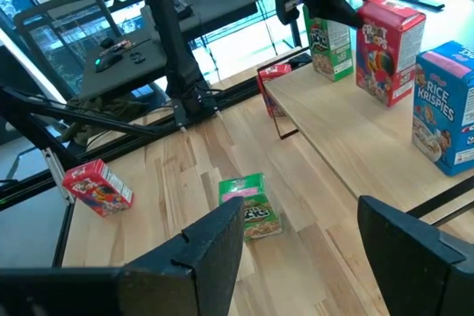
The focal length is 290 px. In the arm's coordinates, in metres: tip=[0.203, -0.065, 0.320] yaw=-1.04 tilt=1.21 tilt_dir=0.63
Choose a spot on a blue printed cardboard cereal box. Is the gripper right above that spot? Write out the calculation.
Blue printed cardboard cereal box: at (462, 80)
Spot straight below the gripper: below the image
Offset right in the image: about 0.135 m
Offset up in the image: about 0.154 m
Image right, in the arm's axes = (cos(yaw), sin(yaw)) = (cos(-1.04), sin(-1.04)) = (0.506, -0.862)
Image up, in the arm's axes = (-sin(yaw), cos(yaw)) = (0.862, 0.506)
Move = offset right * image right + offset up * image up = 0.135 * (0.506, -0.862) + 0.154 * (0.862, 0.506) = (0.201, -0.038) m
New position = tip + move = (0.203, -0.065) + (0.201, -0.038) = (0.404, -0.103) m
Length of the move = sqrt(0.201^2 + (-0.038)^2) = 0.205 m
Lined up (within 0.02 m)? 0.205 >= 0.02, so no
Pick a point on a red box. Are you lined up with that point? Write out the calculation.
Red box: at (390, 36)
Spot straight below the gripper: below the image
Offset right in the image: about 0.110 m
Offset up in the image: about 0.273 m
Image right, in the arm's axes = (cos(yaw), sin(yaw)) = (cos(-1.04), sin(-1.04)) = (0.506, -0.862)
Image up, in the arm's axes = (-sin(yaw), cos(yaw)) = (0.862, 0.506)
Move = offset right * image right + offset up * image up = 0.110 * (0.506, -0.862) + 0.273 * (0.862, 0.506) = (0.291, 0.043) m
New position = tip + move = (0.203, -0.065) + (0.291, 0.043) = (0.494, -0.022) m
Length of the move = sqrt(0.291^2 + 0.043^2) = 0.294 m
Lined up (within 0.02 m)? 0.294 >= 0.02, so no
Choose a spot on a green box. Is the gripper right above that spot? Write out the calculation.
Green box: at (327, 32)
Spot straight below the gripper: below the image
Offset right in the image: about 0.051 m
Offset up in the image: about 0.399 m
Image right, in the arm's axes = (cos(yaw), sin(yaw)) = (cos(-1.04), sin(-1.04)) = (0.506, -0.862)
Image up, in the arm's axes = (-sin(yaw), cos(yaw)) = (0.862, 0.506)
Move = offset right * image right + offset up * image up = 0.051 * (0.506, -0.862) + 0.399 * (0.862, 0.506) = (0.370, 0.158) m
New position = tip + move = (0.203, -0.065) + (0.370, 0.158) = (0.573, 0.093) m
Length of the move = sqrt(0.370^2 + 0.158^2) = 0.402 m
Lined up (within 0.02 m)? 0.402 >= 0.02, so no
